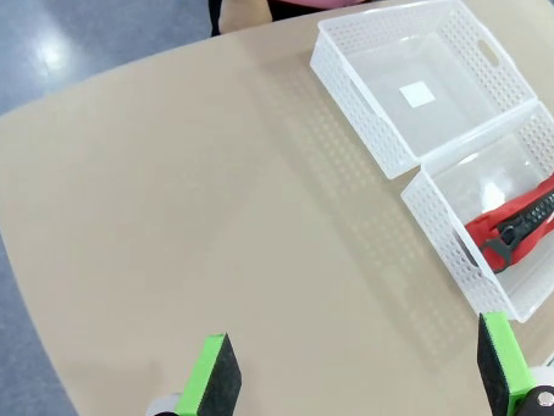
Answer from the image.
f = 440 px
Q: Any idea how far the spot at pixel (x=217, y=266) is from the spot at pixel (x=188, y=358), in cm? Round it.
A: 10
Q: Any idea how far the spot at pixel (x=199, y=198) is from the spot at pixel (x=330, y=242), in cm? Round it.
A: 15
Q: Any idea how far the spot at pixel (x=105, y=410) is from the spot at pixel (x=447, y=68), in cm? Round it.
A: 66
